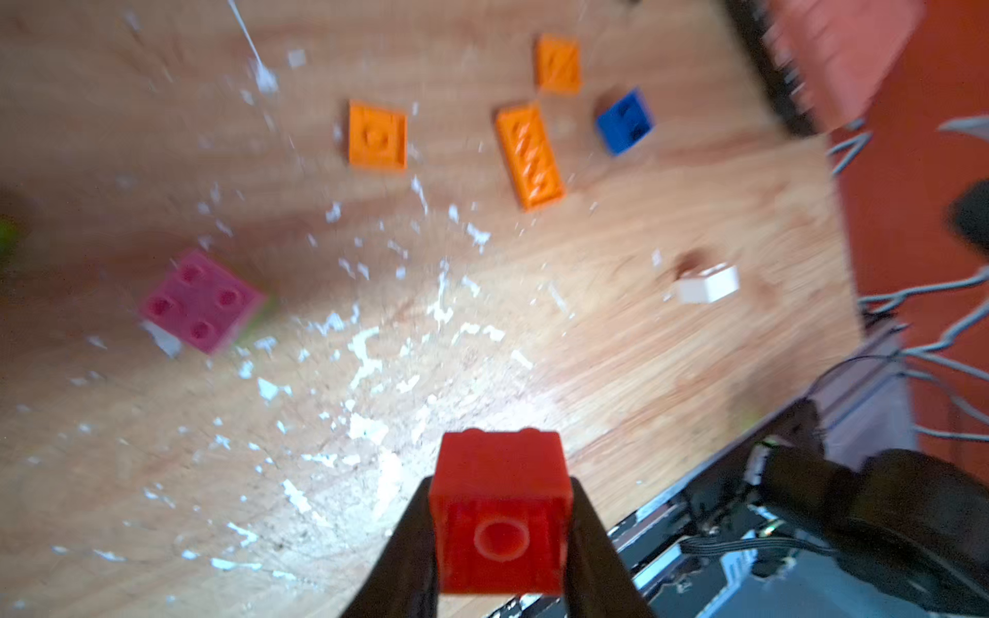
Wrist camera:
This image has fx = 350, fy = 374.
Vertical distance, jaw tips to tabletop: 5.4 inches
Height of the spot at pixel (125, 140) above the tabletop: 0.0 inches
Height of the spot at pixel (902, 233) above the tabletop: 0.7 inches
